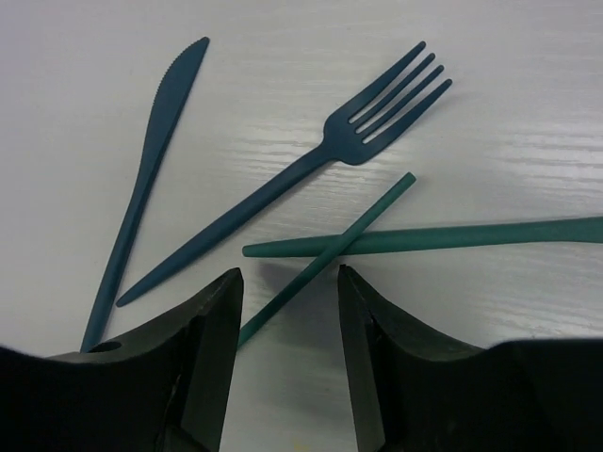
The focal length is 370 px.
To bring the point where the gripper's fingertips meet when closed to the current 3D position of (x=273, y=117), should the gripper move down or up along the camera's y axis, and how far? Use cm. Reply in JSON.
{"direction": "up", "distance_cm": 6.4}

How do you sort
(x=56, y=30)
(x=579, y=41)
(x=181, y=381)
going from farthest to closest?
1. (x=56, y=30)
2. (x=579, y=41)
3. (x=181, y=381)

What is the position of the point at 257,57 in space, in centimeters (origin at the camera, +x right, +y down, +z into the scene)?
(-1.8, -6.8, 14.8)

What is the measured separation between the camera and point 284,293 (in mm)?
157

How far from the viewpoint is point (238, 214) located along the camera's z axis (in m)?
0.157

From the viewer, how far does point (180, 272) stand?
0.171 m

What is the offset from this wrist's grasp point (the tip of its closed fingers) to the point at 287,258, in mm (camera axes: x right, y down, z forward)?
(-1, -7, 6)

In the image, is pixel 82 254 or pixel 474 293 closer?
pixel 474 293

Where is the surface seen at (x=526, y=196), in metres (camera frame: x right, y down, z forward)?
(0.076, -0.011, 0.126)

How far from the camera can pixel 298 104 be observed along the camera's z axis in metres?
0.145

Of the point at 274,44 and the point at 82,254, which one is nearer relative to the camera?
the point at 274,44

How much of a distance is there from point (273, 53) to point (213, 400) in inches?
4.94

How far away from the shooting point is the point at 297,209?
0.151 m

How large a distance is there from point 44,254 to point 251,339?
123 millimetres

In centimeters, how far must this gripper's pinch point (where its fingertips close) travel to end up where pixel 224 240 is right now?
3.5

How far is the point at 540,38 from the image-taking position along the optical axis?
0.119m

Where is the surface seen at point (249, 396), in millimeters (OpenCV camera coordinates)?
(-25, 76, 168)

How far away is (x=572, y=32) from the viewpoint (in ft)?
0.383

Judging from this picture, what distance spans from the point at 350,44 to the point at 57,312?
0.197 meters

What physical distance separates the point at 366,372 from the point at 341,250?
0.062 metres

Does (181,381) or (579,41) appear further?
(579,41)

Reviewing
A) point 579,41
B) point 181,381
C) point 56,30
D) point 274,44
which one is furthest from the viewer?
point 56,30

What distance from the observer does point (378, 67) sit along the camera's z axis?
0.443 feet

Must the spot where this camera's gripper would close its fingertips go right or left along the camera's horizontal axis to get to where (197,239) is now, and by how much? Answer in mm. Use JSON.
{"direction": "left", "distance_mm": 42}

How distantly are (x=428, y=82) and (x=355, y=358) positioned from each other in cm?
9.6

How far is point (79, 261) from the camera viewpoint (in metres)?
0.188

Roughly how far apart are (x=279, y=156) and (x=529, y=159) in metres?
0.090
